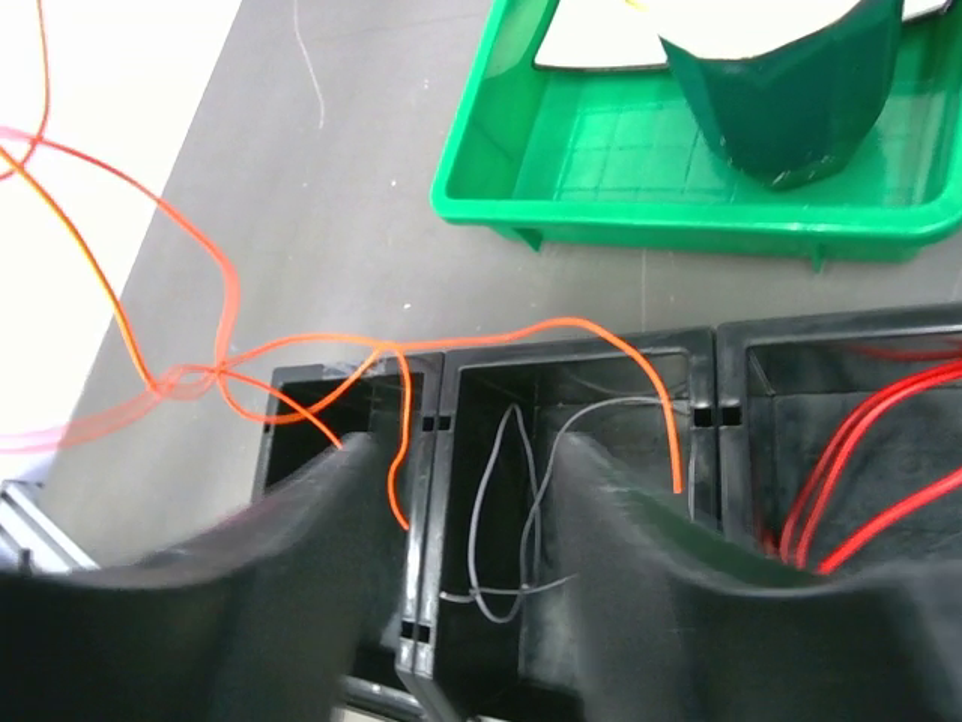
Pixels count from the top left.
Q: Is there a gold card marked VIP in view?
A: Nope.
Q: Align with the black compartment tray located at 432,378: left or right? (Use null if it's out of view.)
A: left
